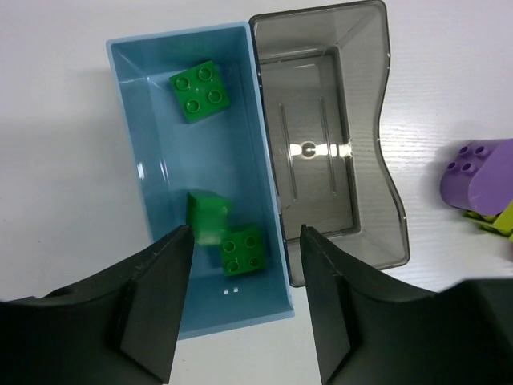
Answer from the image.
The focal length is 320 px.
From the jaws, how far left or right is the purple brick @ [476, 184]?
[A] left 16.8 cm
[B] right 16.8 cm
B
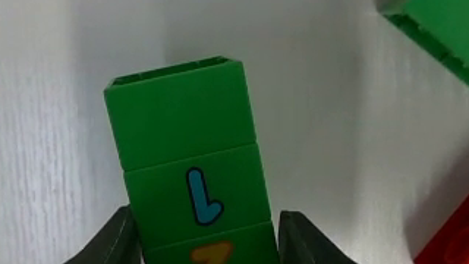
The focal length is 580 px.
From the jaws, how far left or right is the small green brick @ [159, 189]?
left 1.2 cm
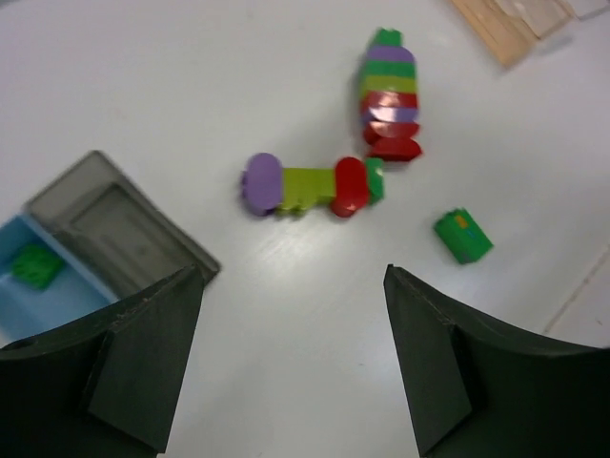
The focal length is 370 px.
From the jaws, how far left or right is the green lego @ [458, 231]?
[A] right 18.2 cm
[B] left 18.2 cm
A
